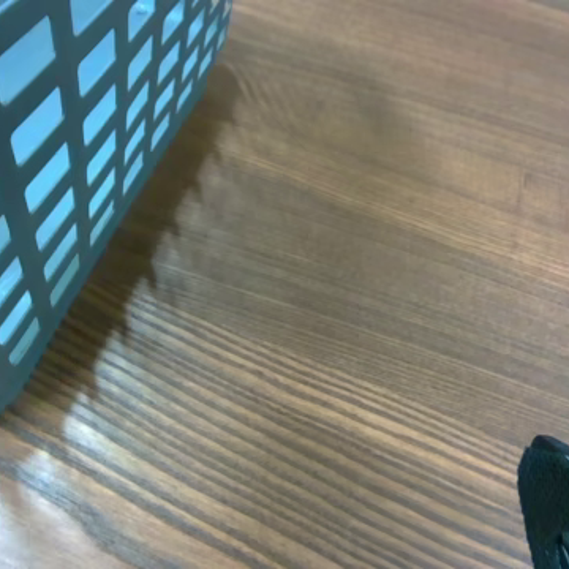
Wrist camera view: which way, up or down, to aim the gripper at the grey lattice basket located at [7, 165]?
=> up
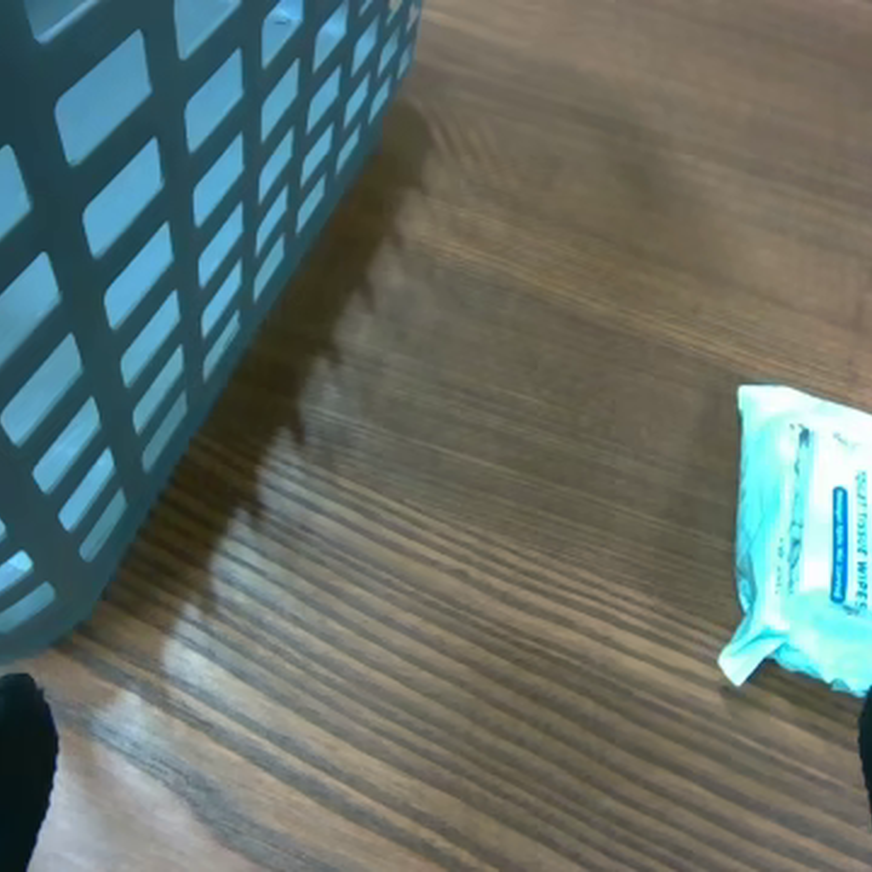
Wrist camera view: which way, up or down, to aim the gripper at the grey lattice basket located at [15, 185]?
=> up
